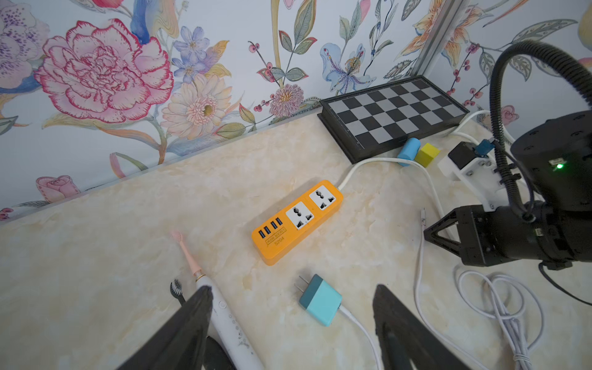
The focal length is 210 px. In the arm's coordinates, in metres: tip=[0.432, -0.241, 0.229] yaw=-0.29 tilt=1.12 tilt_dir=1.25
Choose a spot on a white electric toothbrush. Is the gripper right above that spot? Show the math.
White electric toothbrush: at (241, 352)
Where the gripper would land: (283, 331)
Error right in the image ≈ -0.047 m
Error up in the image ≈ -0.019 m
Image right, in the arm's axes = (cos(yaw), sin(yaw)) = (cos(-0.29), sin(-0.29)) = (0.958, -0.286)
Image up, in the arm's axes = (-sin(yaw), cos(yaw)) = (0.286, 0.958)
Move = error right × image right + error up × image up = -0.047 × (0.958, -0.286) + (-0.019) × (0.286, 0.958) = (-0.050, -0.005) m
Target = tip + move = (0.432, -0.241) + (-0.050, -0.005) = (0.382, -0.246) m
Distance to move = √((-0.050)² + (-0.005)²) = 0.050 m
Lined up (within 0.02 m)? 0.050 ≥ 0.02, so no
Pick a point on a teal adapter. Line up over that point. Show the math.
Teal adapter: at (319, 299)
Where the gripper would land: (283, 331)
Error right in the image ≈ 0.043 m
Error up in the image ≈ 0.030 m
Image right, in the arm's axes = (cos(yaw), sin(yaw)) = (cos(-0.29), sin(-0.29)) = (0.958, -0.286)
Image up, in the arm's axes = (-sin(yaw), cos(yaw)) = (0.286, 0.958)
Move = error right × image right + error up × image up = 0.043 × (0.958, -0.286) + 0.030 × (0.286, 0.958) = (0.050, 0.016) m
Target = tip + move = (0.432, -0.241) + (0.050, 0.016) = (0.482, -0.225) m
Distance to move = √(0.050² + 0.016²) = 0.052 m
Lined up before moving (within 0.02 m)? 0.052 ≥ 0.02, so no
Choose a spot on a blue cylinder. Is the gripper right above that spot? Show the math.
Blue cylinder: at (410, 149)
Where the gripper would land: (283, 331)
Error right in the image ≈ 0.248 m
Error up in the image ≈ 0.285 m
Image right, in the arm's axes = (cos(yaw), sin(yaw)) = (cos(-0.29), sin(-0.29)) = (0.958, -0.286)
Image up, in the arm's axes = (-sin(yaw), cos(yaw)) = (0.286, 0.958)
Move = error right × image right + error up × image up = 0.248 × (0.958, -0.286) + 0.285 × (0.286, 0.958) = (0.319, 0.202) m
Target = tip + move = (0.432, -0.241) + (0.319, 0.202) = (0.751, -0.039) m
Distance to move = √(0.319² + 0.202²) = 0.378 m
Lined up (within 0.02 m)? 0.378 ≥ 0.02, so no
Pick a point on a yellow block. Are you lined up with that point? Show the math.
Yellow block: at (428, 152)
Where the gripper would land: (283, 331)
Error right in the image ≈ 0.282 m
Error up in the image ≈ 0.277 m
Image right, in the arm's axes = (cos(yaw), sin(yaw)) = (cos(-0.29), sin(-0.29)) = (0.958, -0.286)
Image up, in the arm's axes = (-sin(yaw), cos(yaw)) = (0.286, 0.958)
Move = error right × image right + error up × image up = 0.282 × (0.958, -0.286) + 0.277 × (0.286, 0.958) = (0.349, 0.185) m
Target = tip + move = (0.432, -0.241) + (0.349, 0.185) = (0.781, -0.056) m
Distance to move = √(0.349² + 0.185²) = 0.395 m
Lined up (within 0.02 m)? 0.395 ≥ 0.02, so no
